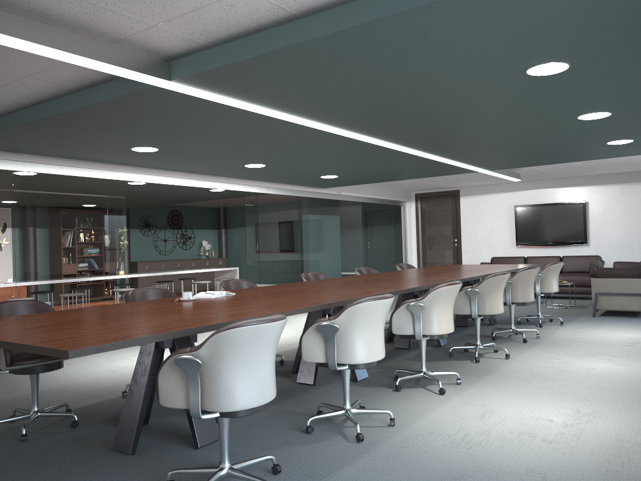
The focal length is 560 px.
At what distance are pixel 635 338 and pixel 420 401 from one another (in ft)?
10.6

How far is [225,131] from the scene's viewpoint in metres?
4.66

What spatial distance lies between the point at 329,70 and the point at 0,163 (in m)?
3.80

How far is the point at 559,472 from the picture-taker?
247cm

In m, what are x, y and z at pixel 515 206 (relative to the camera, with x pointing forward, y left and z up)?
(11.01, -3.87, 0.66)

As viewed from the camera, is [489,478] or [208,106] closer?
[489,478]

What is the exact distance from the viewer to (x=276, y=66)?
304 centimetres

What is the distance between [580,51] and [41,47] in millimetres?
2719

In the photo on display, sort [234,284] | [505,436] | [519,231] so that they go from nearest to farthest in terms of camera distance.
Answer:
[505,436] → [234,284] → [519,231]

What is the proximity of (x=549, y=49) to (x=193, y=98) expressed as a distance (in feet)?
7.06

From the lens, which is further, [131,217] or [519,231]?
[131,217]

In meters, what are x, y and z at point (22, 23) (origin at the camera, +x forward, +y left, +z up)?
(2.55, 1.37, 1.00)

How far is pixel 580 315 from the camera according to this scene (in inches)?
291

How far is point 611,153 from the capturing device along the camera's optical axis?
6643mm

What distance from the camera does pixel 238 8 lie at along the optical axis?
105 inches

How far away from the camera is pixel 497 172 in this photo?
323 inches

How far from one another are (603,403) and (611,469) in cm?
110

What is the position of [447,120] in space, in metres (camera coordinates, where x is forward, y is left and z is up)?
(4.53, -1.04, 0.98)

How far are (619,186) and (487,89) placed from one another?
25.4 ft

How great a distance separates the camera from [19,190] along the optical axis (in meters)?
5.46

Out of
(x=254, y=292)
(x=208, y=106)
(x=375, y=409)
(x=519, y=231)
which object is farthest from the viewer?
(x=519, y=231)

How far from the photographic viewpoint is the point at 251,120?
4307 millimetres

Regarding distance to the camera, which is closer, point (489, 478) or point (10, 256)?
point (489, 478)
